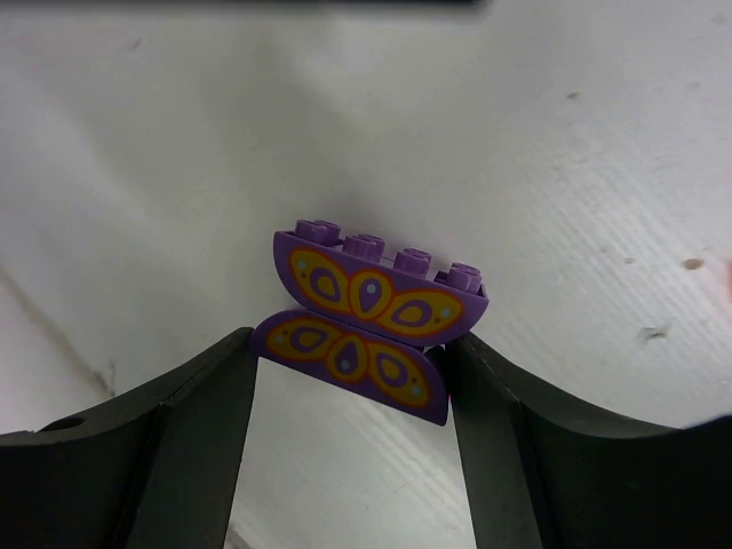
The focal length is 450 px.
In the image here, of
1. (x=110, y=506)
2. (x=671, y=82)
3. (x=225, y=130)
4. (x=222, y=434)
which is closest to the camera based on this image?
(x=110, y=506)

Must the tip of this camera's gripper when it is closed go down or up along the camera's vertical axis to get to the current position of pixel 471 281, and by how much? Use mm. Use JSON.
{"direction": "up", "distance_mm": 18}

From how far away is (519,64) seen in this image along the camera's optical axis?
15.3cm

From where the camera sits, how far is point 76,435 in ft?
0.217

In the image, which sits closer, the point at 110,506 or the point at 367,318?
the point at 110,506

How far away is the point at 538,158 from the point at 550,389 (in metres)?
0.094

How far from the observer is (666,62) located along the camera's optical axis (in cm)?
14.6

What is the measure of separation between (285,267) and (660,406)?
0.141 m

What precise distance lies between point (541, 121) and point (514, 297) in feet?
0.203

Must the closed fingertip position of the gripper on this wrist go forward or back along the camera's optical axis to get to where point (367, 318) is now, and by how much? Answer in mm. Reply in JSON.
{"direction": "back", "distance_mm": 23}

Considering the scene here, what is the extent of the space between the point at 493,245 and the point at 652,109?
0.068m

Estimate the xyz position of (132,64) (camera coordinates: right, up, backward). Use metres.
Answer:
(-0.092, 0.083, -0.175)

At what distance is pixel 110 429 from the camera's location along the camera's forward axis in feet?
0.228

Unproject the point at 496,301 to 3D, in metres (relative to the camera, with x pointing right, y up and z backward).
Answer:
(0.047, -0.009, -0.164)

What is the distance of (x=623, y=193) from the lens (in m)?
0.153

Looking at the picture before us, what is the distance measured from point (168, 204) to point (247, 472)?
0.116 metres

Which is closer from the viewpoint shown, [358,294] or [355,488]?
[358,294]

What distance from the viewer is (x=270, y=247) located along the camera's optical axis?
0.574ft

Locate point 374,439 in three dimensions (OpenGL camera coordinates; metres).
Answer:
(0.003, -0.064, -0.178)

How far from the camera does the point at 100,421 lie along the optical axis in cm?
7.5

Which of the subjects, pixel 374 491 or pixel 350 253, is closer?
pixel 350 253

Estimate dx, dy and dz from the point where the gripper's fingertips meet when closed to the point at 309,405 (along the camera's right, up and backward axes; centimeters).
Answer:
(-1.8, -3.2, -3.2)

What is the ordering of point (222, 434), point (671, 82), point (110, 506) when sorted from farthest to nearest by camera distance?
point (671, 82)
point (222, 434)
point (110, 506)

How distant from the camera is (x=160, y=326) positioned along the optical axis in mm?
187

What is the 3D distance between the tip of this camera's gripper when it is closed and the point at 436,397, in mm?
37

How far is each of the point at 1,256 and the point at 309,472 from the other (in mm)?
162

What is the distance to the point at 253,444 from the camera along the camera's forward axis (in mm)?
187
